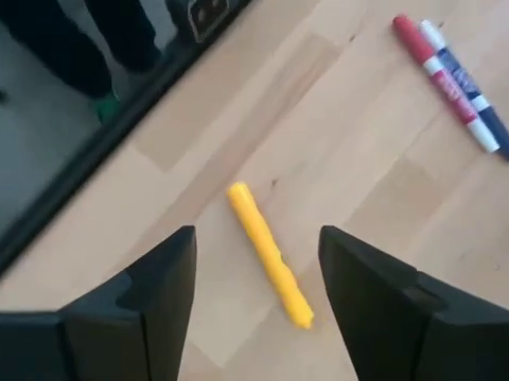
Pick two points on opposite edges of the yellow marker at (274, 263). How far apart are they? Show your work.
True size ≈ 11.9 cm
Edges: (233, 184), (308, 328)
Size in the image = √((308 − 233)² + (328 − 184)²) = 162 px
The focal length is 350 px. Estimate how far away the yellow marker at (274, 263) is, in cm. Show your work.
Distance from the camera = focal length × true size ÷ size in the image = 350 × 11.9 ÷ 162 = 25.7 cm
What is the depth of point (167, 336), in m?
0.08
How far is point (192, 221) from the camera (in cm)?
27.6
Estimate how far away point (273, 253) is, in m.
0.26
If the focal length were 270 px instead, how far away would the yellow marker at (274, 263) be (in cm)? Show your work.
Distance from the camera = focal length × true size ÷ size in the image = 270 × 11.9 ÷ 162 = 19.8 cm
